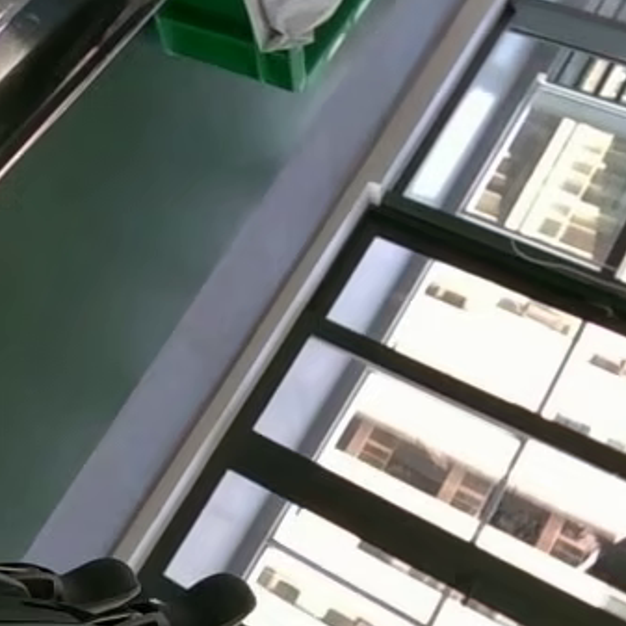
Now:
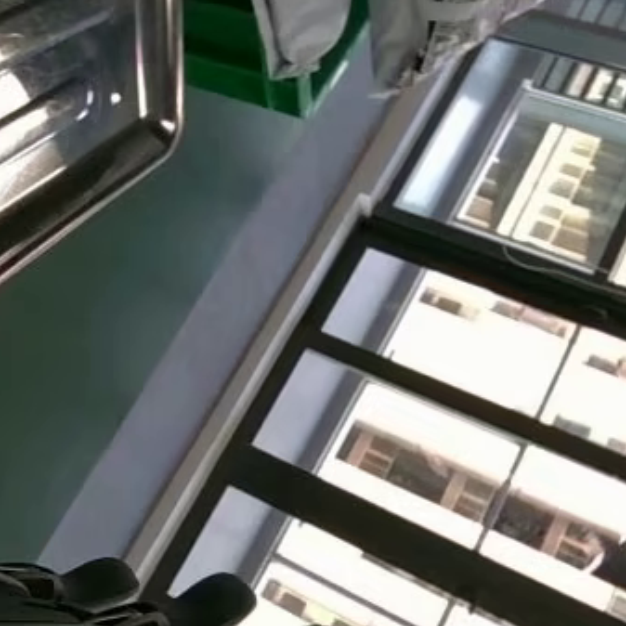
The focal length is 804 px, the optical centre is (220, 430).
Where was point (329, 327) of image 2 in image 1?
[334, 315]
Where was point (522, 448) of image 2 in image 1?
[522, 443]
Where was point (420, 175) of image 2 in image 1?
[430, 166]
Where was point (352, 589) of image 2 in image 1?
[346, 578]
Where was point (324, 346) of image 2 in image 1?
[328, 333]
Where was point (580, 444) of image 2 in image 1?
[581, 441]
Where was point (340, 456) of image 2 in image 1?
[340, 445]
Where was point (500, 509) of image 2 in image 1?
[497, 504]
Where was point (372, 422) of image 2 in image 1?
[373, 413]
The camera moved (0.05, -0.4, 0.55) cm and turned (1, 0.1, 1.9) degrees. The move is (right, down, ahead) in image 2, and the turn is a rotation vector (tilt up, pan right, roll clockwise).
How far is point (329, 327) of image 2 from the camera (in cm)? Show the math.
Match in image 1: (334, 315)
Lens distortion: small
Without the rotation = (334, 315) rotated by (-1, -0.1, -1.9) degrees = (329, 326)
Parallax in y = 326 − 327 = -1 px, too small to triangulate
Estimated depth ≈ 304.6 cm
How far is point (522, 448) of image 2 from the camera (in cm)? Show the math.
Match in image 1: (522, 443)
Lens distortion: small
Without the rotation = (522, 443) rotated by (-1, -0.1, -1.9) degrees = (521, 447)
Parallax in x = 521 − 522 = -1 px, too small to triangulate
Estimated depth ≈ 271.6 cm
